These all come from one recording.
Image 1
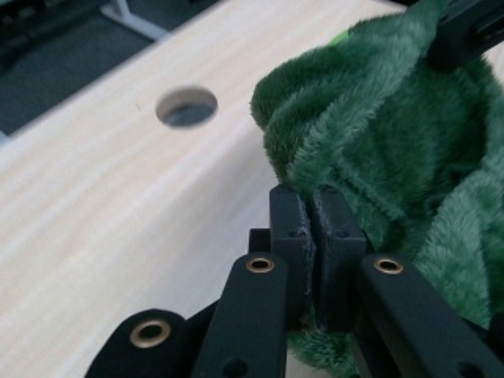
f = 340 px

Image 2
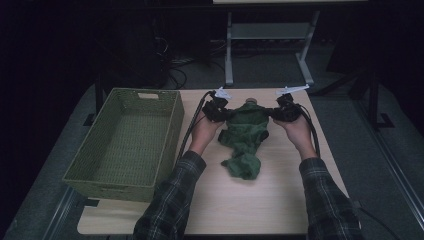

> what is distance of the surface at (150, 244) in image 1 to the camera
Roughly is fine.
21 centimeters
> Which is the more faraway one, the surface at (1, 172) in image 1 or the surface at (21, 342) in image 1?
The surface at (1, 172) in image 1
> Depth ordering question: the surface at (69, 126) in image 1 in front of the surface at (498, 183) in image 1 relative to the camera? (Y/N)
N
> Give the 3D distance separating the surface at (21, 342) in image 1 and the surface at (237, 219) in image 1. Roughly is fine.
13 centimeters
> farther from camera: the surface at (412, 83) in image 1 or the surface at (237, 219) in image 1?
The surface at (237, 219) in image 1
